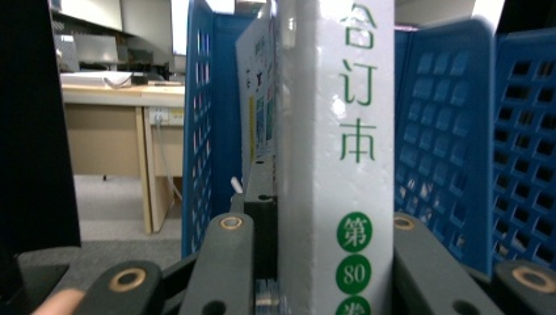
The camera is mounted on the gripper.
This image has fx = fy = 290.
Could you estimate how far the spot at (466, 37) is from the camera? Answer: Around 176 mm
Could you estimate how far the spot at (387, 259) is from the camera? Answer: Around 65 mm
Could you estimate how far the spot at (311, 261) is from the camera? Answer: Around 61 mm
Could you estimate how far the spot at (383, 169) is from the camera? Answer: Around 65 mm
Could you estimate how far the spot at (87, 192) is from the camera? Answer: Around 1892 mm
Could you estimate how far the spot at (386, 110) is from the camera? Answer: Around 65 mm
